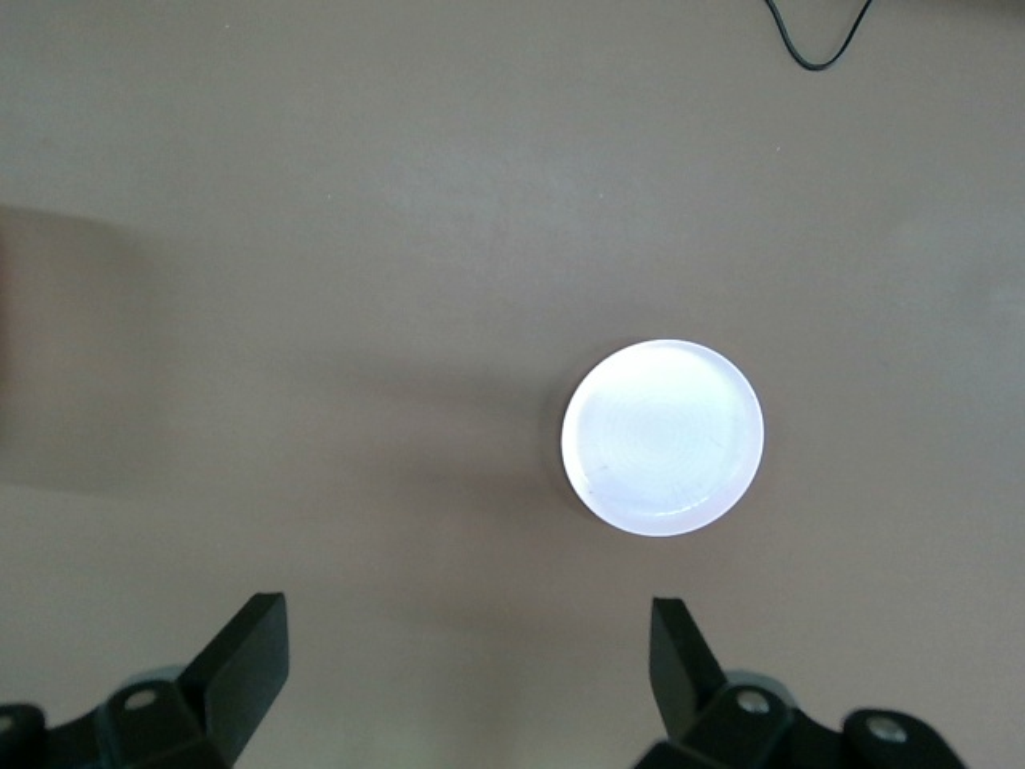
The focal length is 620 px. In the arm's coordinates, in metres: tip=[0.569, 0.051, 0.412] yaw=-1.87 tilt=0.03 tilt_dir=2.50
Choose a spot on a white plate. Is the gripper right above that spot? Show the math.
White plate: pixel (662, 436)
Spot straight below the gripper: (504, 388)
Gap right in the image ~ 0.147 m
Gap up in the image ~ -0.047 m
Image right, in the arm's axes = (cos(yaw), sin(yaw)) = (cos(-1.87), sin(-1.87)) = (-0.295, -0.956)
Image up, in the arm's axes = (-sin(yaw), cos(yaw)) = (0.956, -0.295)
Move = gap right * image right + gap up * image up = 0.147 * (-0.295, -0.956) + (-0.047) * (0.956, -0.295) = (-0.088, -0.127) m
Goal = tip + move = (0.569, 0.051) + (-0.088, -0.127) = (0.481, -0.076) m
Distance to move = sqrt((-0.088)**2 + (-0.127)**2) = 0.155 m
Lined up (within 0.02 m)? 0.155 >= 0.02, so no
